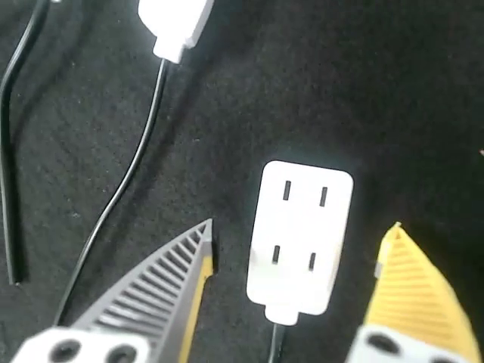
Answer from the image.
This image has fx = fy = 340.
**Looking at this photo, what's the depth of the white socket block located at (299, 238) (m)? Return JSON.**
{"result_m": 0.115}

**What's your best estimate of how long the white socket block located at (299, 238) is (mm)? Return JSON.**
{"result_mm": 56}

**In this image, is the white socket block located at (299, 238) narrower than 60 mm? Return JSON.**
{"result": true}

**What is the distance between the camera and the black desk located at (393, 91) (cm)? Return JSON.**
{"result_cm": 12.4}

